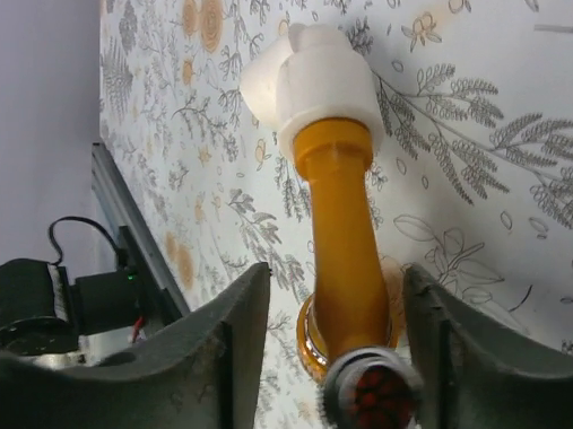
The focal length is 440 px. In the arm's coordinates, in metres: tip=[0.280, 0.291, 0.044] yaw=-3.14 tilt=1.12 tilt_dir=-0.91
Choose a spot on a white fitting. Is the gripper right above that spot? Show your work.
White fitting: pixel (307, 79)
Spot straight below the gripper: (405, 263)
Gap right in the image ≈ -0.004 m
Gap up in the image ≈ 0.064 m
Image right, in the arm's axes = (cos(yaw), sin(yaw)) = (cos(-3.14), sin(-3.14)) = (-1.000, -0.002)
Image up, in the arm's axes = (-sin(yaw), cos(yaw)) = (0.002, -1.000)
Move = gap right × image right + gap up × image up = -0.004 × (-1.000, -0.002) + 0.064 × (0.002, -1.000) = (0.004, -0.064) m
Goal = tip + move = (0.280, 0.291) + (0.004, -0.064) = (0.284, 0.227) m
Length of the move = √(0.004² + (-0.064)²) = 0.064 m
Lined up (within 0.02 m)? 0.064 ≥ 0.02, so no
